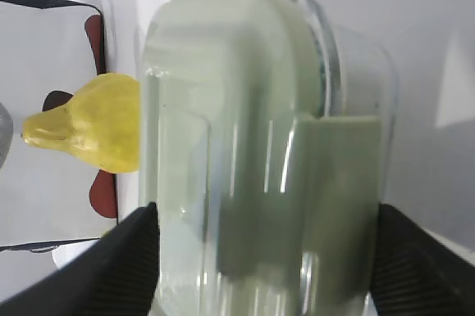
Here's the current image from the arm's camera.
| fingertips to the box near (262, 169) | 0.03 metres. |
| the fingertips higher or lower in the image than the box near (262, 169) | Lower. |
